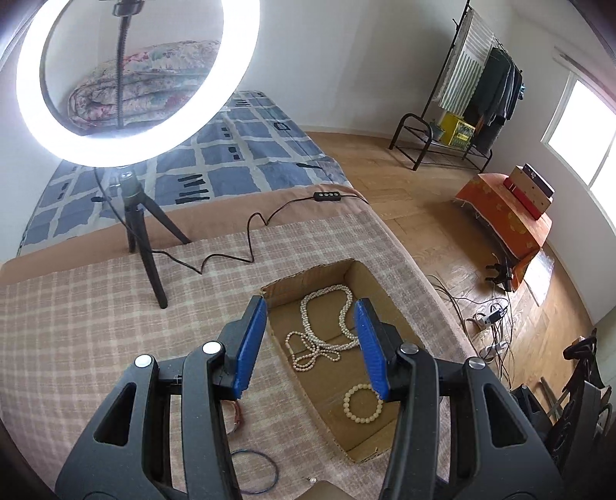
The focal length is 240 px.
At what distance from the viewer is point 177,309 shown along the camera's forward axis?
1.011ft

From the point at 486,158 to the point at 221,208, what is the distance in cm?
316.6

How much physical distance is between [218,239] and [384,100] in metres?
1.897

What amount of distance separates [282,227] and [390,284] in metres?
0.238

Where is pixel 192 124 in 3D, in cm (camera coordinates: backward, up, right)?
(-19.4, 11.7, -11.6)

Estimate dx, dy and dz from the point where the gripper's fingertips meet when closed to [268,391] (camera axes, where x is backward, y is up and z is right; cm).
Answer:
(-13.4, -16.0, -5.2)

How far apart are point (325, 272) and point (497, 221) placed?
4.879 feet

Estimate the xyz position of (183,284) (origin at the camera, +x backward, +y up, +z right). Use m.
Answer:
(-0.337, -0.066, -0.199)

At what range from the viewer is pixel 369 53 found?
127.7 centimetres

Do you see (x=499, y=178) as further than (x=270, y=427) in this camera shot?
Yes

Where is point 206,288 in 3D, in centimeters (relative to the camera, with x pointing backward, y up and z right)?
(-34.3, -7.2, -16.1)

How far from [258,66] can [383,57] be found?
37.29 inches

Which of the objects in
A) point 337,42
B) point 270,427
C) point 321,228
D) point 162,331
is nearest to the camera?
point 270,427

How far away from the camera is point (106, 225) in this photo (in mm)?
366

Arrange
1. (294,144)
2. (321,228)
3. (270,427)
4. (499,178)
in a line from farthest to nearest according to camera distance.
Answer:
(499,178)
(294,144)
(321,228)
(270,427)

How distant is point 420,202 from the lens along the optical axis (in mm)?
1354

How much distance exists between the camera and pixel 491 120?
1.403m

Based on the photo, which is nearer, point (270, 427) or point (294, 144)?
point (270, 427)

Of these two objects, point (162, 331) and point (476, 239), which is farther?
point (476, 239)

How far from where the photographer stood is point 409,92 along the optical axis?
5.452ft

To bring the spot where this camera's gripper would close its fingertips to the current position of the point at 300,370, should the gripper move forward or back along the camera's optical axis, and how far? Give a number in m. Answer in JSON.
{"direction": "forward", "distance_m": 0.158}

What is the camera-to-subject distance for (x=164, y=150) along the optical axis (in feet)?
0.671

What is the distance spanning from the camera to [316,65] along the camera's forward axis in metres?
1.258

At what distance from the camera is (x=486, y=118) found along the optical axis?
1.432 meters

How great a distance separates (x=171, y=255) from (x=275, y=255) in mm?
187

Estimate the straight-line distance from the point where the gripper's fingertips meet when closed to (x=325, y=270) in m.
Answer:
0.224

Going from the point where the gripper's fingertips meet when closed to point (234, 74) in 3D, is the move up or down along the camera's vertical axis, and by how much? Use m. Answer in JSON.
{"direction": "up", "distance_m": 0.189}
